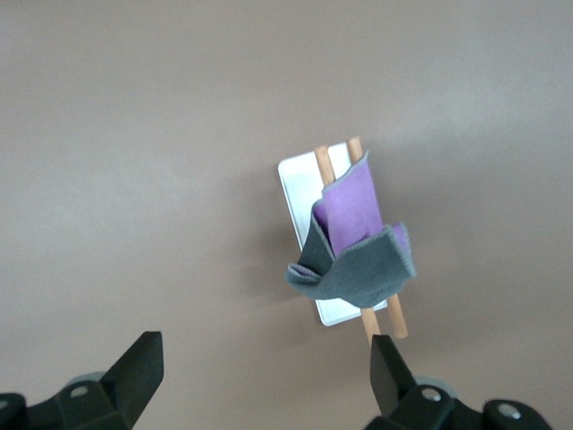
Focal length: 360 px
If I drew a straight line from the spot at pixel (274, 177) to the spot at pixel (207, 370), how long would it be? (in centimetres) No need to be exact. 29 cm
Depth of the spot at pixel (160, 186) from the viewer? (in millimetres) 469 mm
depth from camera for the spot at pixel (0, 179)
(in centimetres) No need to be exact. 45 cm
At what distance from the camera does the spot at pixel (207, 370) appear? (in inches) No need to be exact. 20 in
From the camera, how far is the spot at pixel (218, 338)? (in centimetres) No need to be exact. 49 cm
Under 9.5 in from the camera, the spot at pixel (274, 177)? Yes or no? no
